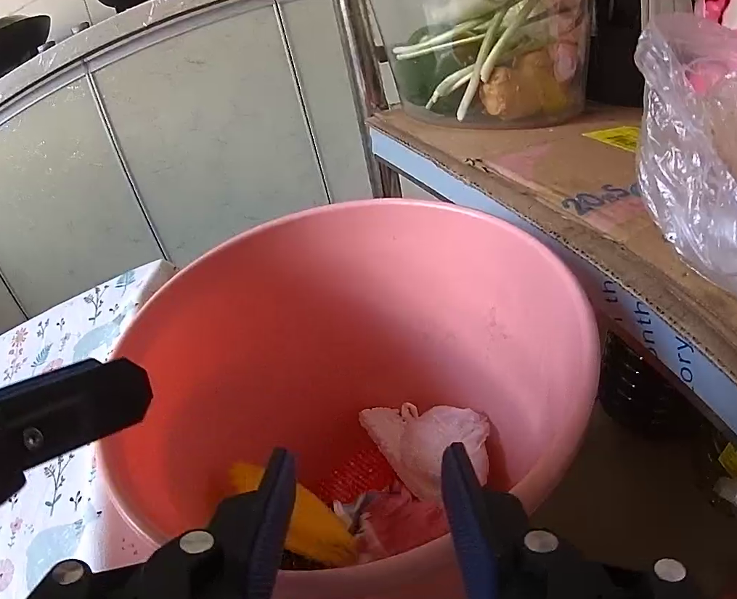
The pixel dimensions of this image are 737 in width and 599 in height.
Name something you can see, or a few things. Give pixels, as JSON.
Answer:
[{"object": "red mesh scrap", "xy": [359, 478]}]

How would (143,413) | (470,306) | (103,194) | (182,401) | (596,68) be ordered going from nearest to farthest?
(143,413) → (182,401) → (470,306) → (596,68) → (103,194)

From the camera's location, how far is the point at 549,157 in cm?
29.3

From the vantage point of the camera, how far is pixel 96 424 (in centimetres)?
9.7

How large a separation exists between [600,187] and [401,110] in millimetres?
257

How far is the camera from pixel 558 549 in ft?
0.228

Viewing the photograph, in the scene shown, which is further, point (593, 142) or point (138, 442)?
point (593, 142)

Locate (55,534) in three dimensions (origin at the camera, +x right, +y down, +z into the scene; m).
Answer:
(-0.160, 0.114, 0.161)

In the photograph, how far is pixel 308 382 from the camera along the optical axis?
31.0 cm

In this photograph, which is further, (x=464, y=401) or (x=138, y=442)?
(x=464, y=401)

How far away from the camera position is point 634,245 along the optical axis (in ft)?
0.619

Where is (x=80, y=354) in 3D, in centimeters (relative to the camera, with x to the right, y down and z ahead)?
(-21.1, 3.6, 27.8)

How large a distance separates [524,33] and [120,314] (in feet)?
1.250

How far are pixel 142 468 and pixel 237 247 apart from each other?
0.142m

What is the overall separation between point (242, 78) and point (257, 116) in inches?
3.58

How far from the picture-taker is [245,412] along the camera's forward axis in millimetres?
273

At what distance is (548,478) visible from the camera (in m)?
0.113

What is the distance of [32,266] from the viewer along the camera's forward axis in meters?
0.807
